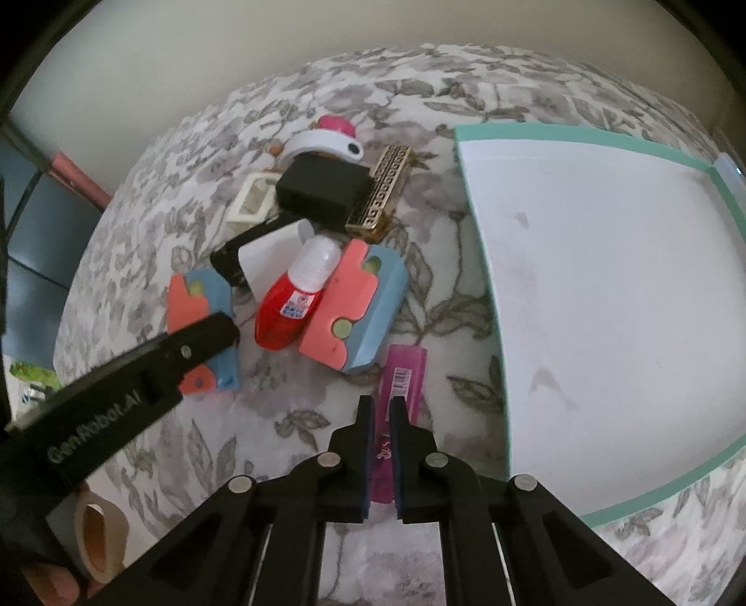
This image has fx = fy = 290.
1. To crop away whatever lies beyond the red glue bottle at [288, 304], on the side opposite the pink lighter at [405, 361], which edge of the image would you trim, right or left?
left
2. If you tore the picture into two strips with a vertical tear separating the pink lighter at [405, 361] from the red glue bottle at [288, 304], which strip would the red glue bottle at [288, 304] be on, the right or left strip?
left
